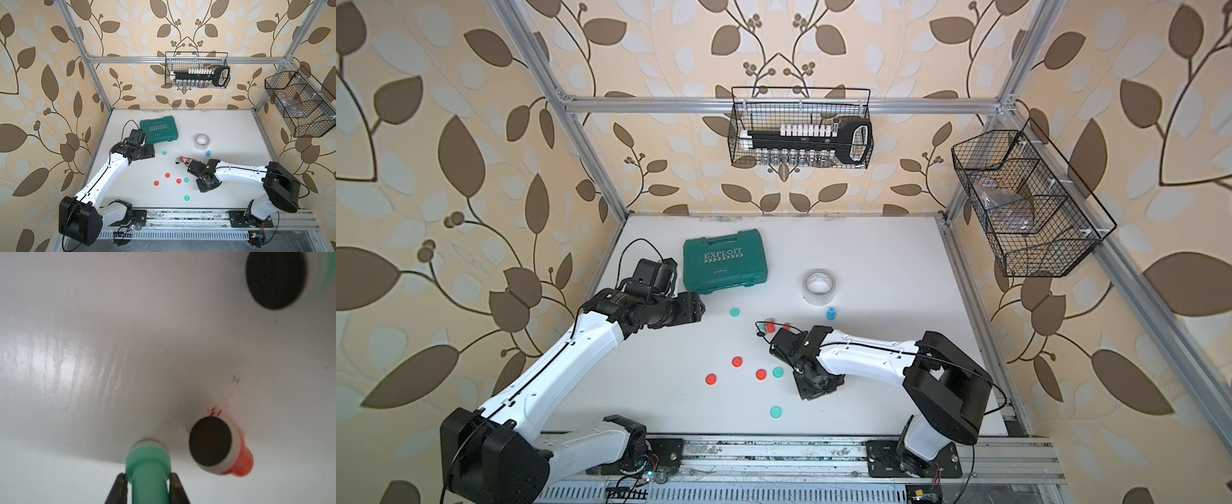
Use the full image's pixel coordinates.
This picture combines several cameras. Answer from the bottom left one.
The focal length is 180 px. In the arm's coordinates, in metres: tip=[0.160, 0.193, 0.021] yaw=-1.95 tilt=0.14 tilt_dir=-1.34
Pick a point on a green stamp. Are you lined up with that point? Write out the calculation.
Green stamp: pixel (148, 503)
Where the gripper would land: (149, 486)
Offset right in the image ≈ -0.003 m
Offset up in the image ≈ 0.011 m, after correcting for the viewing angle (in raw pixels, the point is below the landing spot)
Image right, in the arm's axes = (cos(yaw), sin(yaw)) = (cos(-1.95), sin(-1.95)) = (-0.370, -0.929)
Image up, in the arm's axes = (-sin(yaw), cos(yaw)) = (0.929, -0.370)
Move = offset right * image right + offset up * image up = -0.003 * (-0.370, -0.929) + 0.011 * (0.929, -0.370) = (0.011, -0.001) m
Target = tip + move = (0.160, 0.193) + (0.011, -0.001) = (0.171, 0.192) m
Length of the move = sqrt(0.011^2 + (-0.001)^2) = 0.011 m
Lined up (within 0.02 m)? 0.011 < 0.02, so yes
